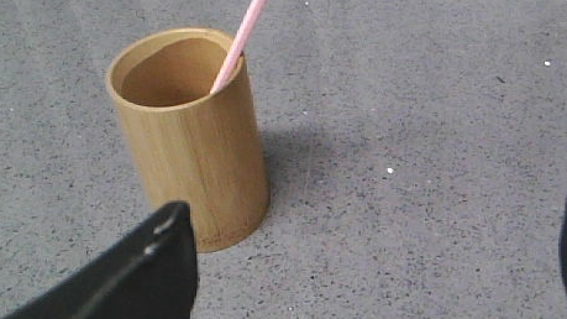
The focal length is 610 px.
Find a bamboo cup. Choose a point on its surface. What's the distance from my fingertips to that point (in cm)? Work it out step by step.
Where the fingertips would meet: at (389, 240), depth: about 11.7 cm
Bamboo cup: at (193, 140), depth: about 34.8 cm
Forward = object depth - fingertip depth = 34.8 - 11.7 = 23.1 cm
Right of the fingertips: about -10.6 cm
Down from the fingertips: about 0.6 cm
Straight-line distance = sqrt(forward^2 + right^2 + down^2) = sqrt(23.1^2 + (-10.6)^2 + 0.6^2) = 25.4 cm
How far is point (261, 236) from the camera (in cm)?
42.1
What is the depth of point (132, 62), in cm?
37.7
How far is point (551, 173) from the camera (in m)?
0.468
